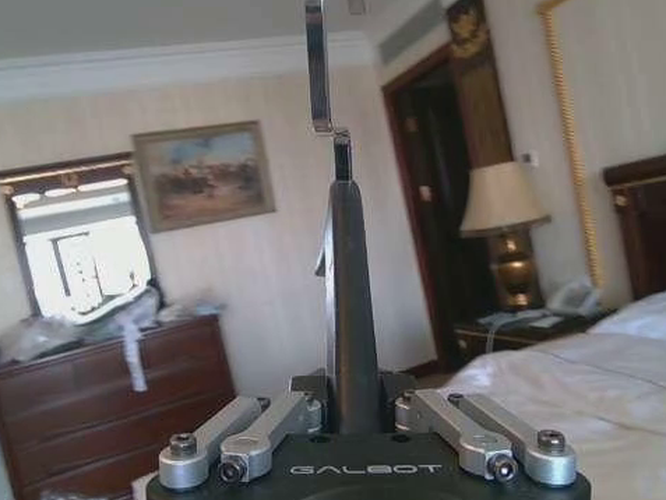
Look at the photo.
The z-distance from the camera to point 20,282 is 307.5 centimetres.
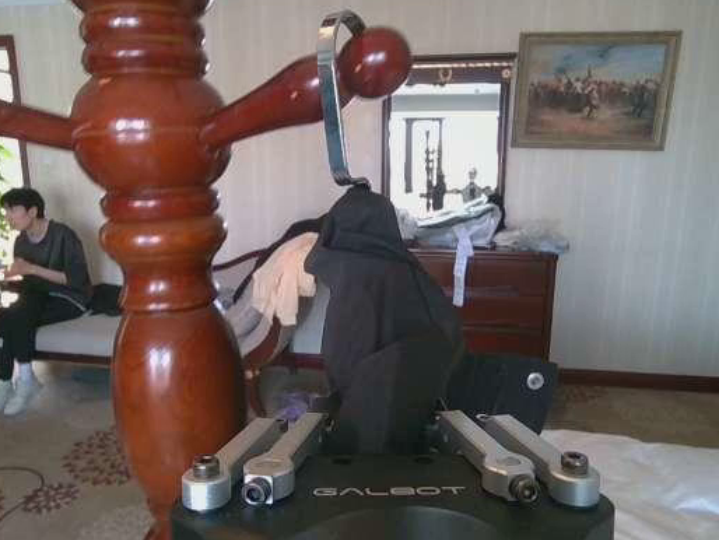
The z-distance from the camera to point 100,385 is 325.6 centimetres.
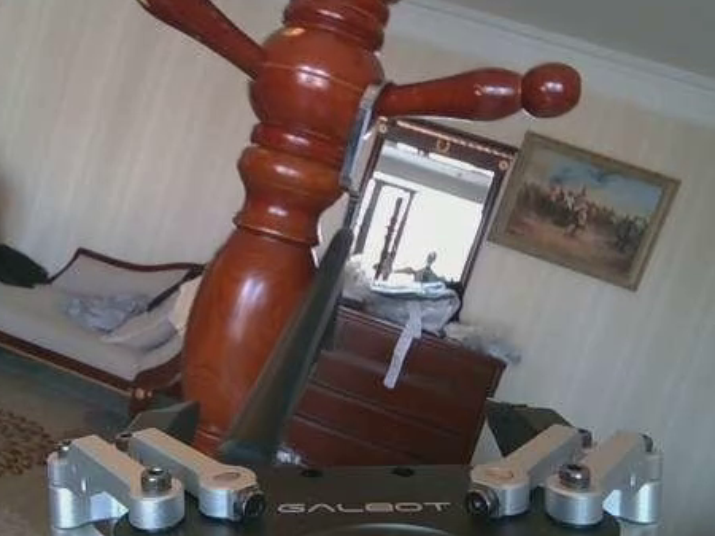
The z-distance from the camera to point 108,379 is 282.1 centimetres.
